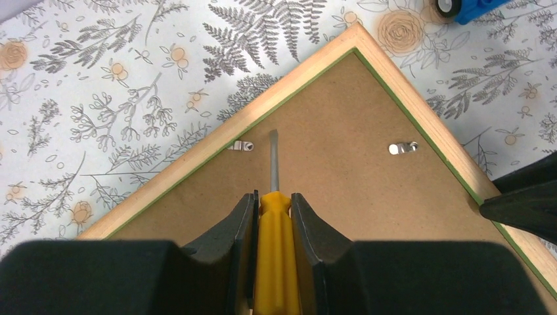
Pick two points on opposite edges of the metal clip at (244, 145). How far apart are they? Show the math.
Physical size ~ 1.8 cm
Edges: (231, 144), (253, 146)
Apparent size = sqrt((253 - 231)**2 + (146 - 144)**2) = 22 px
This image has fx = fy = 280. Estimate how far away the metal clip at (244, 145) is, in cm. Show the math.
Distance from the camera = focal length * physical size / apparent size = 280 * 1.8 / 22 = 22.9 cm
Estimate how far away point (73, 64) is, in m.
0.259
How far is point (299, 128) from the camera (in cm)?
23.1
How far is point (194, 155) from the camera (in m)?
0.228
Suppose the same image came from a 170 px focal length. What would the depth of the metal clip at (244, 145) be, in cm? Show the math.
Distance from the camera = focal length * physical size / apparent size = 170 * 1.8 / 22 = 13.9 cm
